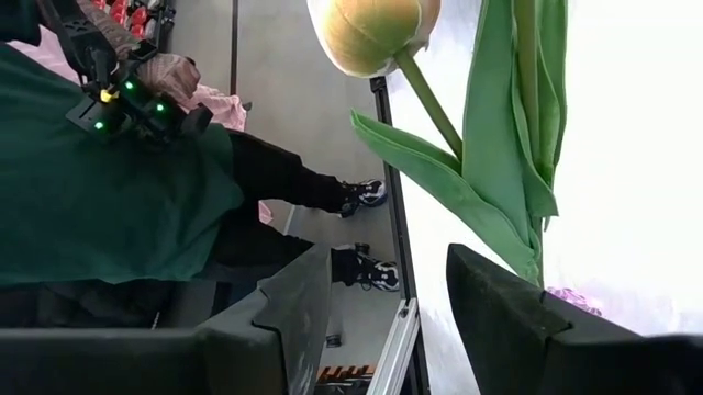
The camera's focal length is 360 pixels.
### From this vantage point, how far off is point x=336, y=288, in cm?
142.4

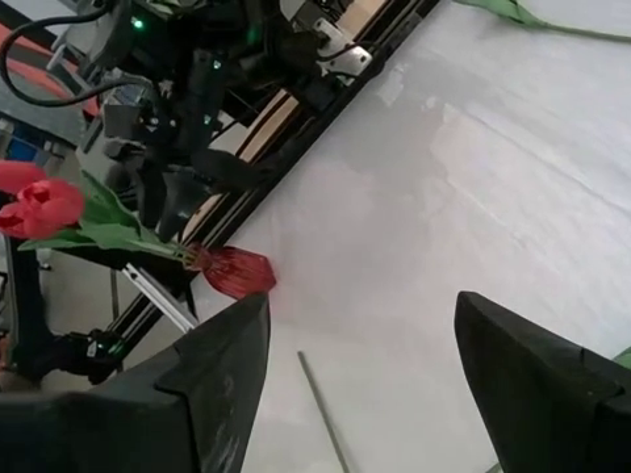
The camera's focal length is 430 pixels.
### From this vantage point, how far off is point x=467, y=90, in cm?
47.2

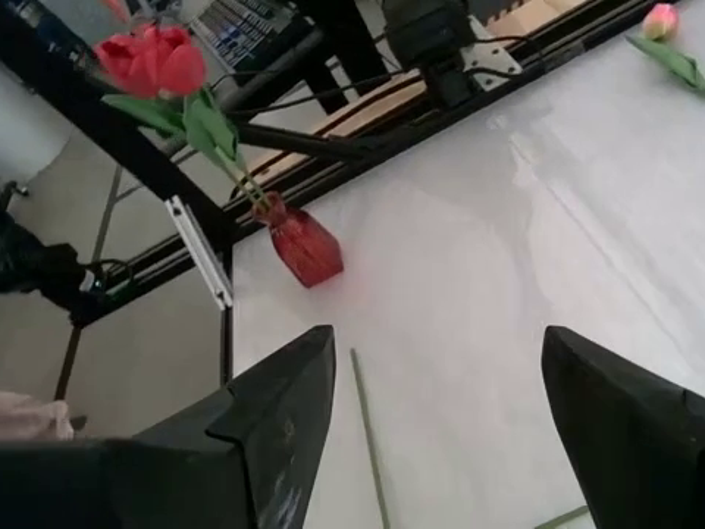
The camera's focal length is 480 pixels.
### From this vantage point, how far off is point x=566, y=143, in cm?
49.9

